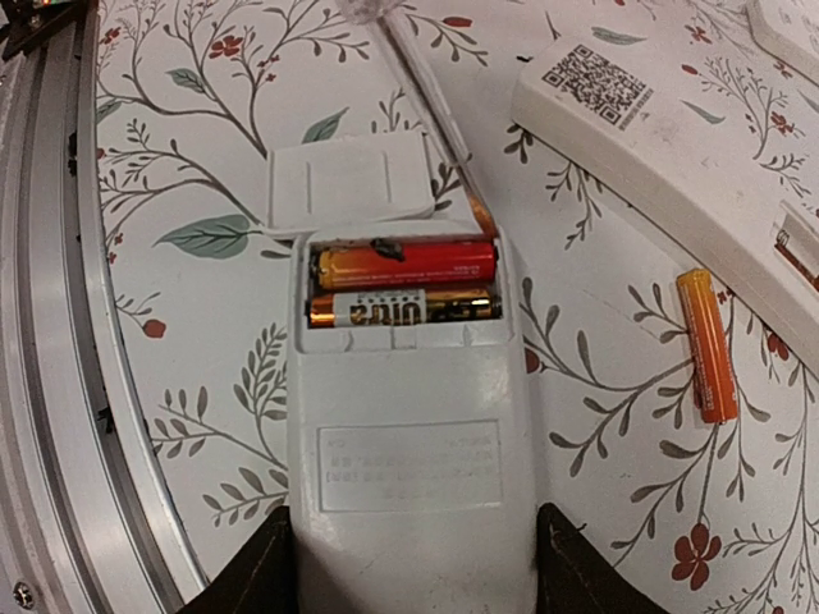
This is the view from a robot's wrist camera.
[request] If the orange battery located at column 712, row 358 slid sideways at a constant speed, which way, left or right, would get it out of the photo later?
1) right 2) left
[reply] 2
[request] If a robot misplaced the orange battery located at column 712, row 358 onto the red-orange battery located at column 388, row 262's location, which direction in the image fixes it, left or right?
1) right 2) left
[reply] 1
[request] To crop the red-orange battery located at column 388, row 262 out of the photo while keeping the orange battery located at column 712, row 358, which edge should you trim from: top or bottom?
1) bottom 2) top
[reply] 2
